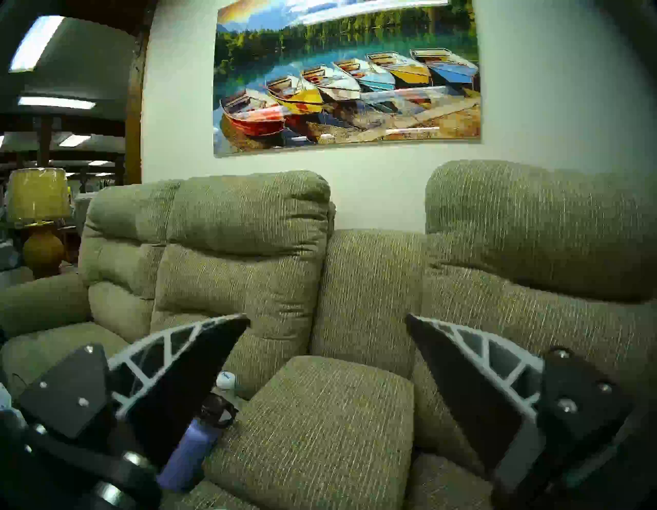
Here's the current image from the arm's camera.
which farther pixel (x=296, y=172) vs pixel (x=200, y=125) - Pixel (x=200, y=125).
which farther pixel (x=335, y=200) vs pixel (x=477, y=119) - Pixel (x=335, y=200).
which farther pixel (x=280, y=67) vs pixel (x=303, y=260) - Pixel (x=280, y=67).
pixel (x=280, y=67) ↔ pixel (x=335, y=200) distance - 64 centimetres.
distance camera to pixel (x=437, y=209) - 58 centimetres.
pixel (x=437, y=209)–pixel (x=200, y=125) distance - 127 centimetres.
